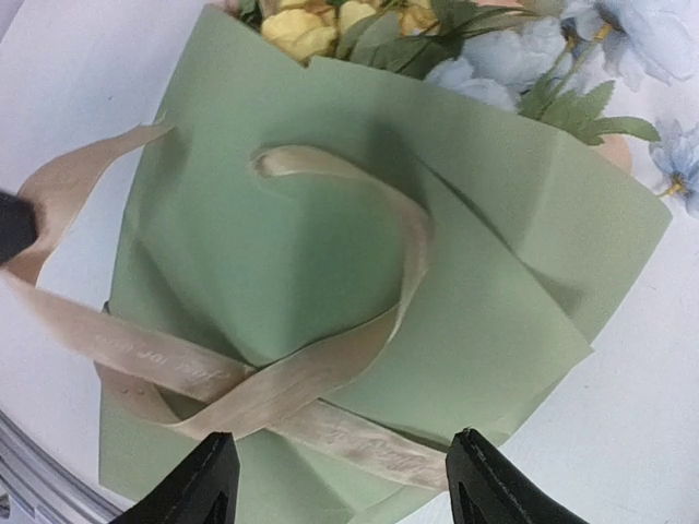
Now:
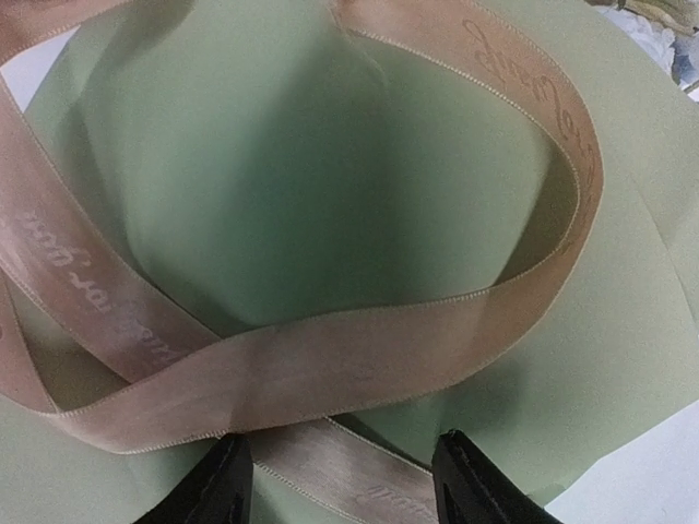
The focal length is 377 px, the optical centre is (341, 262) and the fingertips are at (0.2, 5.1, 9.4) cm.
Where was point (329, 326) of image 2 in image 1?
[308, 353]
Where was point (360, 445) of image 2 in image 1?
[342, 415]
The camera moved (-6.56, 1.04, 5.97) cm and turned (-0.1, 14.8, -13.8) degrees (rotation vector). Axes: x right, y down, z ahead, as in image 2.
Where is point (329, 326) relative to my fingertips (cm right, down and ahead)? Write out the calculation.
Same point in image 1: (308, 353)
Lens distortion: small
Without the rotation = (308, 353) rotated by (0.1, -14.8, 13.8) degrees = (183, 335)
Shift in x = 183 − 329 = -146 px
Pixels from centre = 183 − 341 = -158 px
Depth = (focal length × move right − pixels from centre × move ahead) ÷ shift = (377 × (-6.56) − (-158) × 5.97) ÷ (-146) = (-2473.12 − (-943.26)) ÷ (-146) = -1529.86 ÷ (-146) = 10.5 cm
Right of the camera = (x − centre x) × depth ÷ focal length = (329 − 341) × 10.5 ÷ 377 = -0.3 cm
Down from the camera = (y − centre y) × depth ÷ focal length = (326 − 262) × 10.5 ÷ 377 = 1.8 cm
From the fingertips = (right, down, depth) − fingertips = (-0.3, 1.8, 10.5) − (0.2, 5.1, 9.4) = (-0.5, -3.3, 1.1) cm
Is that point where the fingertips would close? no
